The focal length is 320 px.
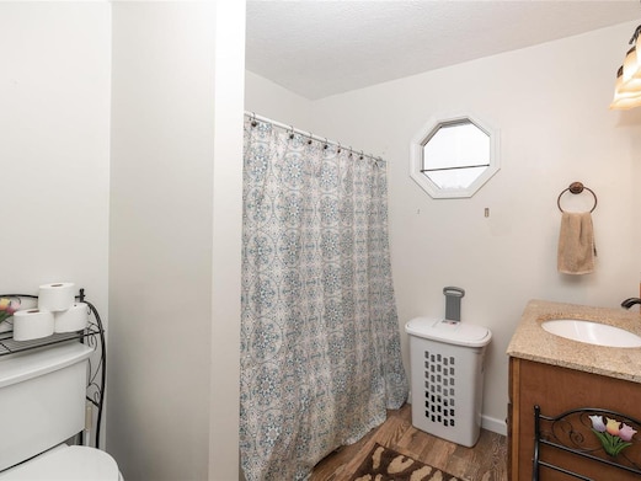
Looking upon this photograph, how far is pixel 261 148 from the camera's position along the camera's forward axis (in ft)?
5.00

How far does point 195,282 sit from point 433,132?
1.93 metres

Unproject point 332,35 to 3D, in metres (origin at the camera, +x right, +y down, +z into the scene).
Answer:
(0.08, -1.21, 1.90)

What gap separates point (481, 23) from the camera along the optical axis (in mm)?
1733

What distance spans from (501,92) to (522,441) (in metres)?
1.94

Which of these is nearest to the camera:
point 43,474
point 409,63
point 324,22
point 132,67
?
point 43,474

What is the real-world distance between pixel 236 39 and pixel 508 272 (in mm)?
1963

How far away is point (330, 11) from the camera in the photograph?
5.55 ft

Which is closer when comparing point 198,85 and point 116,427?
point 198,85

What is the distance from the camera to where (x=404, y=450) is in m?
1.88

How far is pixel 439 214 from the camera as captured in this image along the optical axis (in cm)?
225

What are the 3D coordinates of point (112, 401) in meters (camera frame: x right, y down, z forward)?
(-1.01, 0.79, 1.62)

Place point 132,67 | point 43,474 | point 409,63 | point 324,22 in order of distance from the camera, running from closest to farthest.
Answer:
point 43,474, point 132,67, point 324,22, point 409,63

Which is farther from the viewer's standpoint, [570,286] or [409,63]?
[409,63]

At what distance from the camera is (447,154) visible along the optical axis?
230 centimetres

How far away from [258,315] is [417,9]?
68.4 inches

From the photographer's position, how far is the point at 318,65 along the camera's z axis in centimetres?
226

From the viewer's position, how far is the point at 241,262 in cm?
141

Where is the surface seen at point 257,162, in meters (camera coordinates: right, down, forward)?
(-0.29, -0.36, 1.51)

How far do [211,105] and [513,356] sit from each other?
1.42 meters

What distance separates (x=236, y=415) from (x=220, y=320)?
0.41 metres

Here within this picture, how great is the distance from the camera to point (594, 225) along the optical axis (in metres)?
1.76

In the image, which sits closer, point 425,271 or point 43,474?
point 43,474
